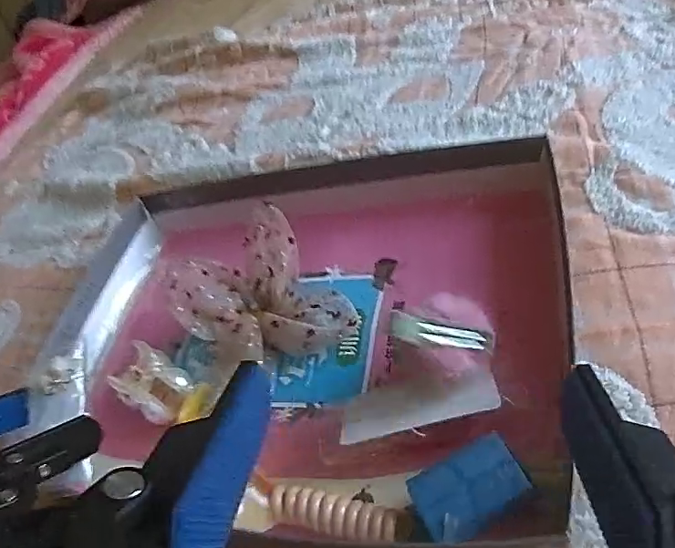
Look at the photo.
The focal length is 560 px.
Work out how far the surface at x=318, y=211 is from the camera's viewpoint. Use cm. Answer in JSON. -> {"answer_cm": 37.0}
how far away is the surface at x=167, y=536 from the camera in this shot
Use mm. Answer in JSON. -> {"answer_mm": 74}
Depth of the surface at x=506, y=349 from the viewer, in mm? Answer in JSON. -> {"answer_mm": 254}
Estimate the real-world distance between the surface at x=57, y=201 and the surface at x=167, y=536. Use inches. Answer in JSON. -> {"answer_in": 22.1}
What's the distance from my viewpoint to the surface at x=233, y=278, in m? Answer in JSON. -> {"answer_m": 0.308}
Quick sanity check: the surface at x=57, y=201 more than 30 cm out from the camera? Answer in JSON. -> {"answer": true}
